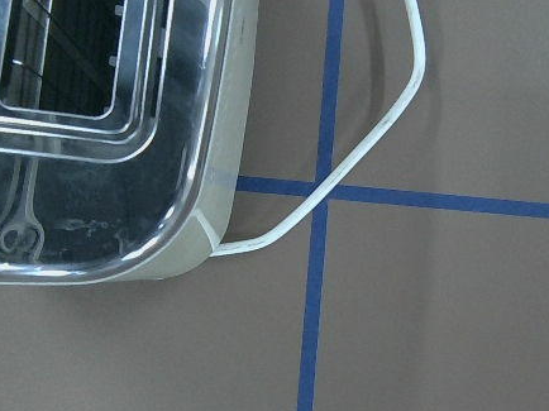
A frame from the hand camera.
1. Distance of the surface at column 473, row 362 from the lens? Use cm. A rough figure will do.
37 centimeters
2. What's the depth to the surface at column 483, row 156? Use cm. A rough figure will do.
39 centimeters
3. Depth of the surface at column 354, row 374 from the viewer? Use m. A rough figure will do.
0.37 meters
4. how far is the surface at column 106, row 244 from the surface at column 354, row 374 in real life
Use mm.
225 millimeters
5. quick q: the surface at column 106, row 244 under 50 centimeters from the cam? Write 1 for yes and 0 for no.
1
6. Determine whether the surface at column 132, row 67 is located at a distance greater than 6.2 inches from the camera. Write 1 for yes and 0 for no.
1
